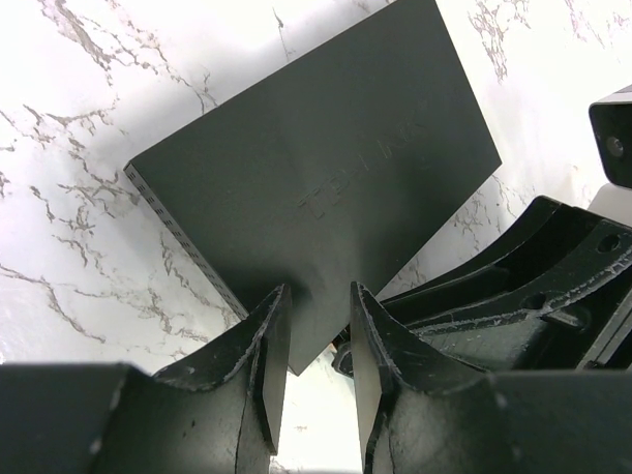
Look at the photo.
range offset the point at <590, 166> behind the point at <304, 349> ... 156 millimeters.
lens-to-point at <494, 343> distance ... 158 millimeters.
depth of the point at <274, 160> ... 150 millimeters.
